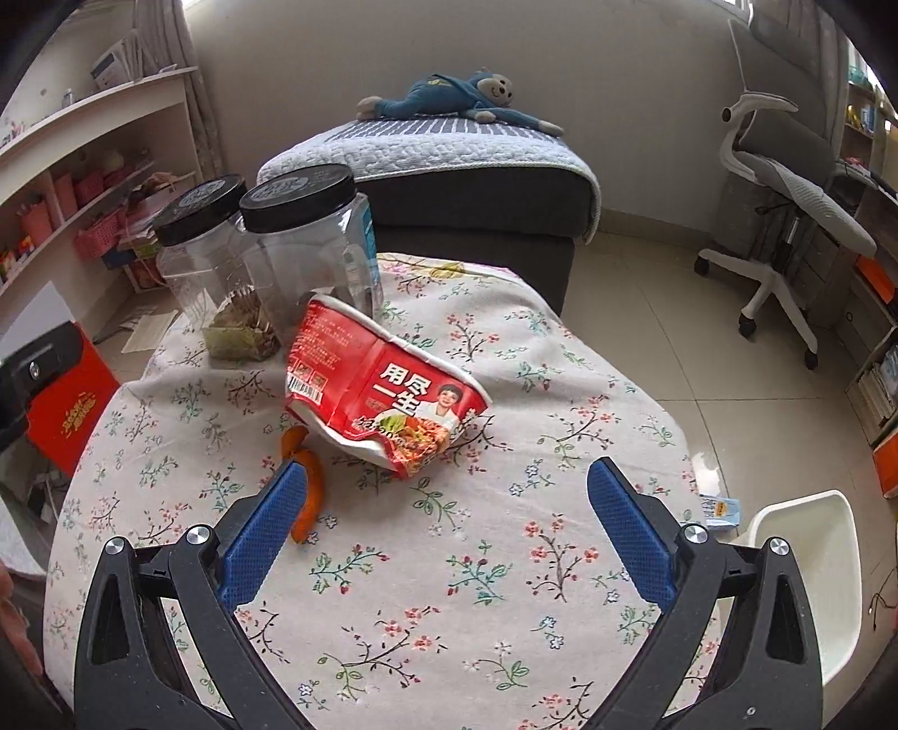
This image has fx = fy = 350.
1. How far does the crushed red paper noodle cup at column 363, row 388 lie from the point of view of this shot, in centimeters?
Measured from the camera, the crushed red paper noodle cup at column 363, row 388 is 22.6 centimeters away.
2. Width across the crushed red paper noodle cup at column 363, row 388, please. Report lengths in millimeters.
To fit around the crushed red paper noodle cup at column 363, row 388, the fingers should spread 120 millimeters.
